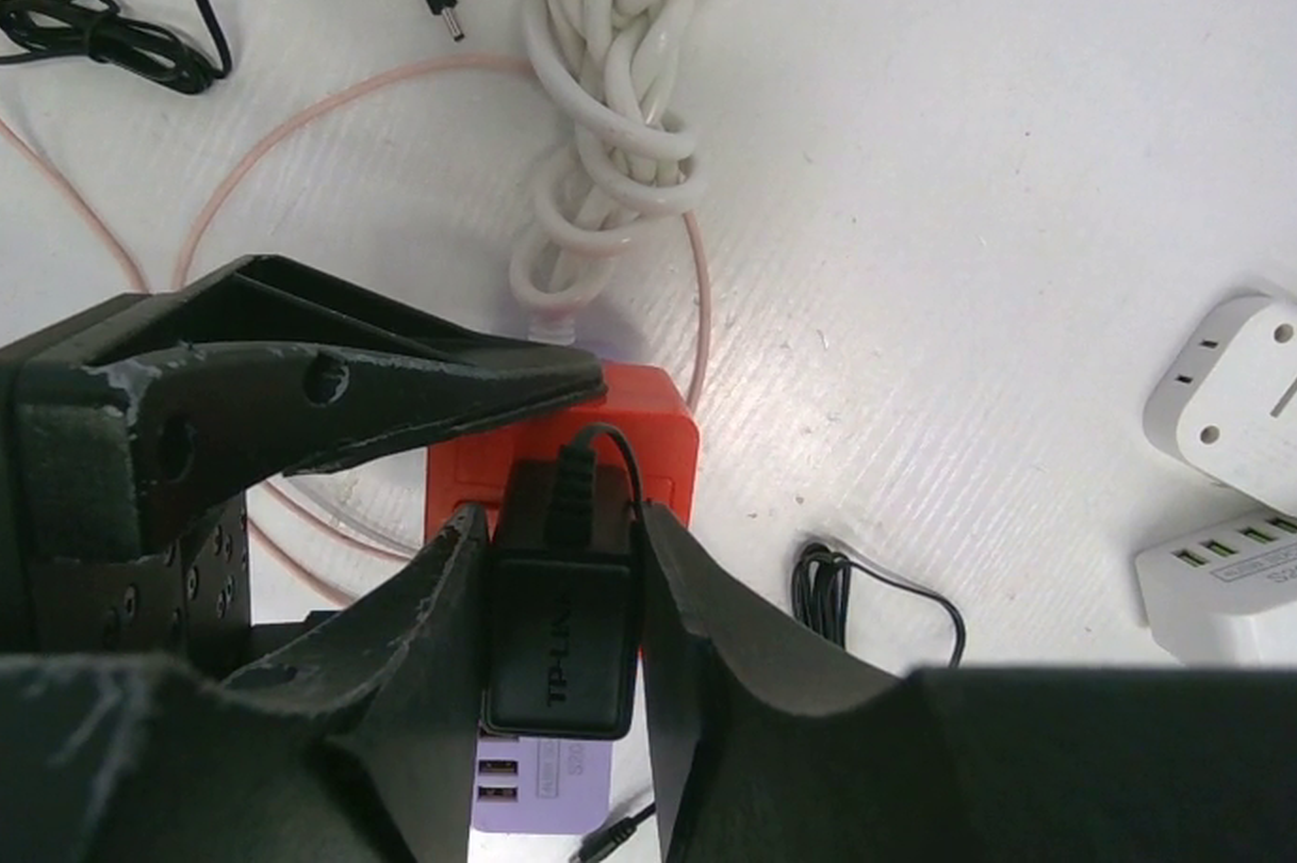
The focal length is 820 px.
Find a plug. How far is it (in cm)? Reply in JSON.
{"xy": [1256, 411], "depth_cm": 25.0}
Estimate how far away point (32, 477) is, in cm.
9.0
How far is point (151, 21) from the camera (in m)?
0.238
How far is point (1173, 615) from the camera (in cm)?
26.4
